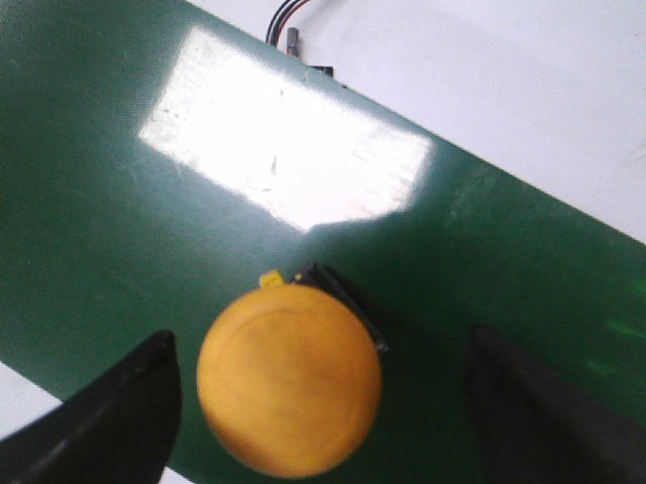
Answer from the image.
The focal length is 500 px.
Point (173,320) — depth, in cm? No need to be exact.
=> 18cm
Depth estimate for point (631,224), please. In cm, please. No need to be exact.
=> 23cm
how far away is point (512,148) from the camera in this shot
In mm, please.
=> 240mm
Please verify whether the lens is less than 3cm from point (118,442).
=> no
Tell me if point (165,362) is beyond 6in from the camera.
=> no
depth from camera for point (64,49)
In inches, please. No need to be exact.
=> 7in
